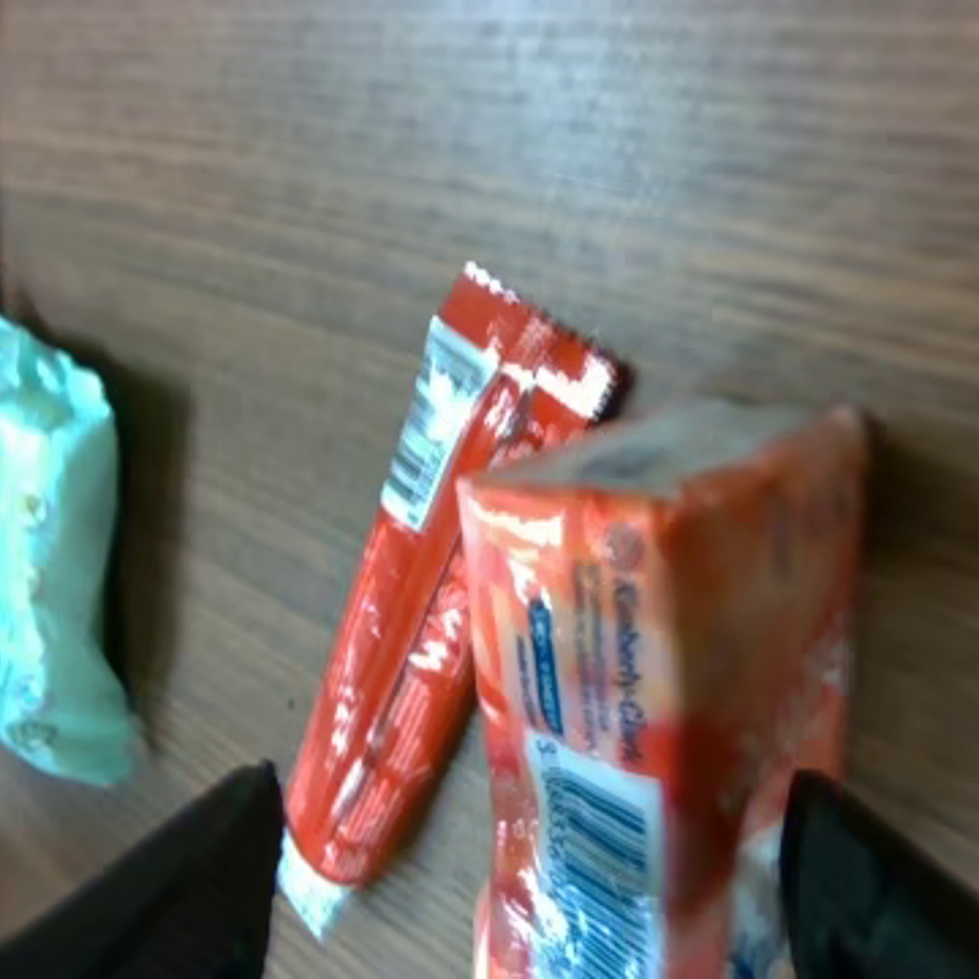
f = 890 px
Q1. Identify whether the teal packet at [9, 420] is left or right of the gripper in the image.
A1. I'd say left.

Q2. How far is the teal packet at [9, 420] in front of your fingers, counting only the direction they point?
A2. 11.4 centimetres ahead.

